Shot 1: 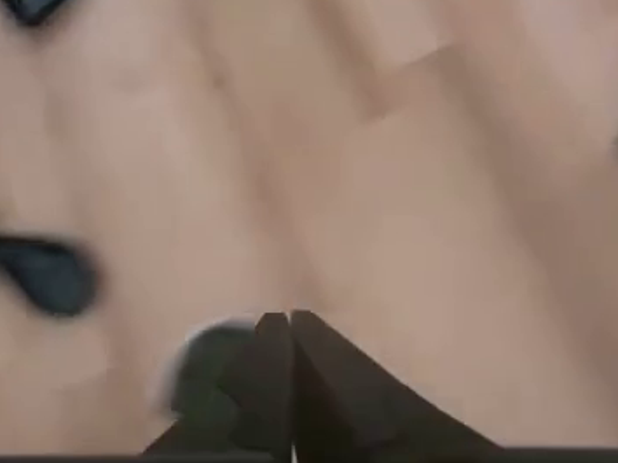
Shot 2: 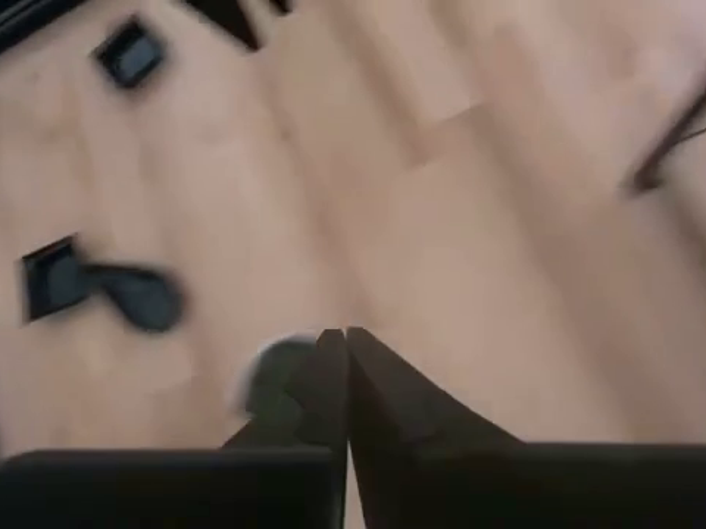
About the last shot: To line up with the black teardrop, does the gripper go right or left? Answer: Left.
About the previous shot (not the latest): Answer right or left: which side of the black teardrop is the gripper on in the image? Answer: Right.
